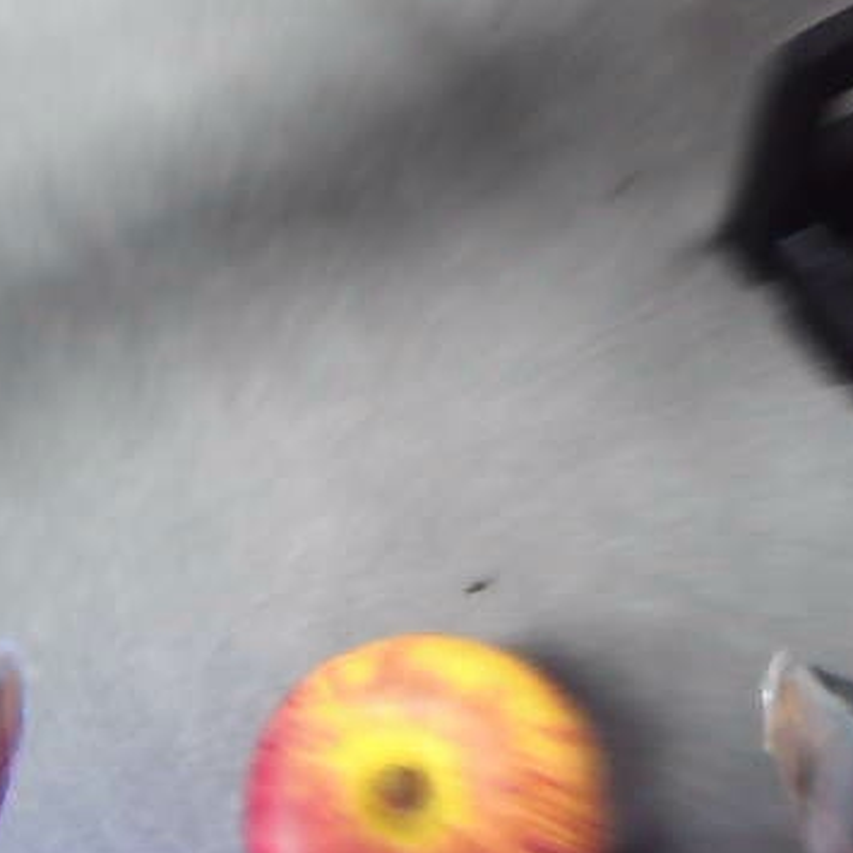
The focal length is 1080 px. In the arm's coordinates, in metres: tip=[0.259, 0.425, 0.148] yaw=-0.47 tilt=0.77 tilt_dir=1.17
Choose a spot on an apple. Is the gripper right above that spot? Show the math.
Apple: pixel (431, 806)
Going straight down, the gripper lands at: (427, 781)
Gap right in the image: about 0.000 m
Gap up in the image: about -0.005 m
Image right, in the arm's axes = (cos(yaw), sin(yaw)) = (cos(-0.47), sin(-0.47)) = (0.892, -0.453)
Image up, in the arm's axes = (-sin(yaw), cos(yaw)) = (0.453, 0.892)
Move = gap right * image right + gap up * image up = 0.000 * (0.892, -0.453) + (-0.005) * (0.453, 0.892) = (-0.002, -0.004) m
New position = tip + move = (0.259, 0.425) + (-0.002, -0.004) = (0.257, 0.421) m
Length of the move = sqrt((-0.002)^2 + (-0.004)^2) = 0.004 m
Lined up (within 0.02 m)? 0.004 < 0.02, so yes
